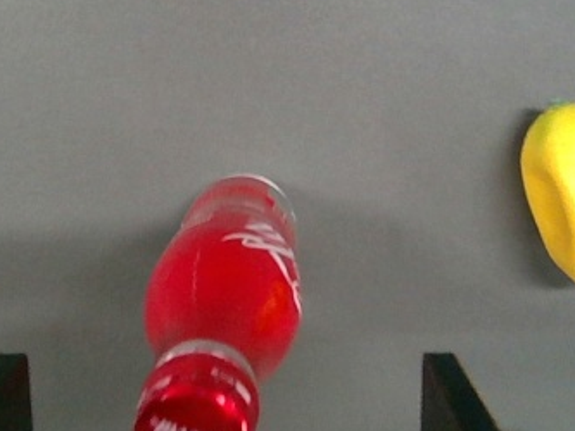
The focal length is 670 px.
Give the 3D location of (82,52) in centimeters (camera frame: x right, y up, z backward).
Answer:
(-9.7, 7.7, -30.4)

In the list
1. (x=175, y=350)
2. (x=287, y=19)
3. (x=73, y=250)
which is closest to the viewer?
(x=175, y=350)

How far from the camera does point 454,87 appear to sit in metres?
0.316

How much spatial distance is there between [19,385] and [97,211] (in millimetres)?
191

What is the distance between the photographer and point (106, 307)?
33.3cm

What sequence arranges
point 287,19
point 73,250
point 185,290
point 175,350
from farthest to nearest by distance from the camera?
point 73,250 → point 287,19 → point 185,290 → point 175,350

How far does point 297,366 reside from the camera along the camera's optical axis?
345 mm

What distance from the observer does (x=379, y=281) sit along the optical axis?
0.336m

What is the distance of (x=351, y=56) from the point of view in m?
0.310

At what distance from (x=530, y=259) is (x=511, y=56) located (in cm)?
10.1

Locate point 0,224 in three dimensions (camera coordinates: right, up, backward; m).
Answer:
(-0.140, -0.005, -0.322)

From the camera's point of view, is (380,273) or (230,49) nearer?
(230,49)

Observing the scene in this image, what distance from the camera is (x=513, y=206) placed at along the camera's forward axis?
33.0 centimetres

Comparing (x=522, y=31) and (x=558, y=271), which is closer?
(x=522, y=31)

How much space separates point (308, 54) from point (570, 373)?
209mm

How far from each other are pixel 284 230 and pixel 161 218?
0.252 feet

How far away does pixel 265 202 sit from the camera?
28.6 cm

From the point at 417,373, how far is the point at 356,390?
0.032 meters

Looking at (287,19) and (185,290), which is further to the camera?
(287,19)

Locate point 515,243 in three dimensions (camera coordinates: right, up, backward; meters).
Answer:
(0.112, -0.013, -0.335)

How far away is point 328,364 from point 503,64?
17.0cm

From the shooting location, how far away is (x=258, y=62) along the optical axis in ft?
1.013

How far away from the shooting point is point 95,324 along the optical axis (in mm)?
335
